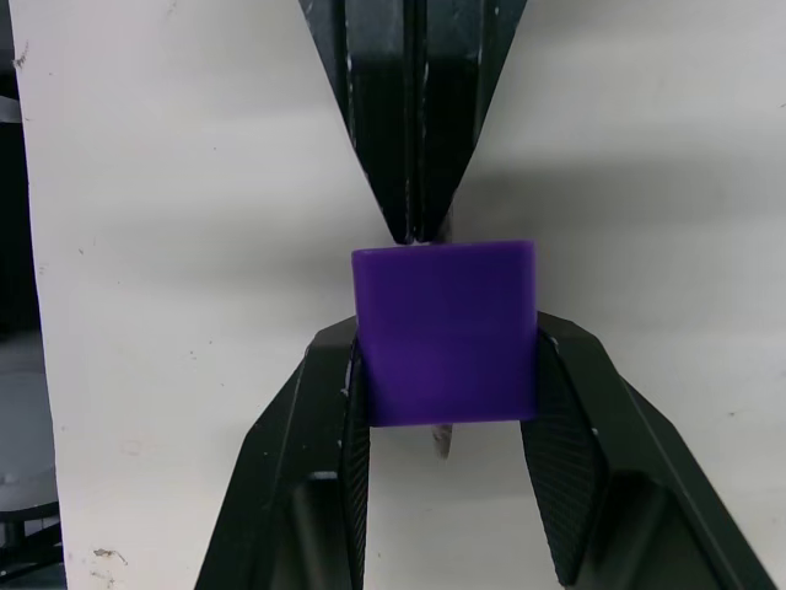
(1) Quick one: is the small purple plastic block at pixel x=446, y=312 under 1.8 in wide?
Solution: Yes.
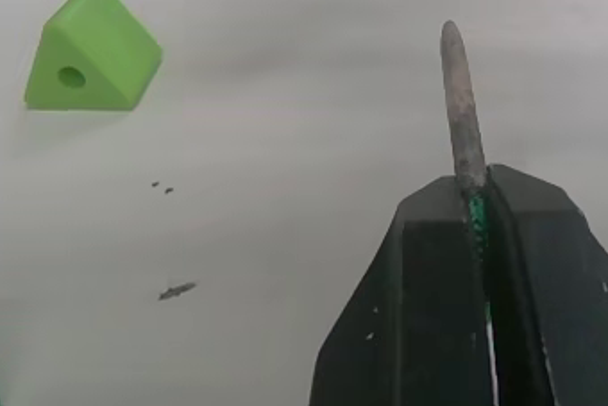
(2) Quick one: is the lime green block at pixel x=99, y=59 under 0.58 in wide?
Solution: No.
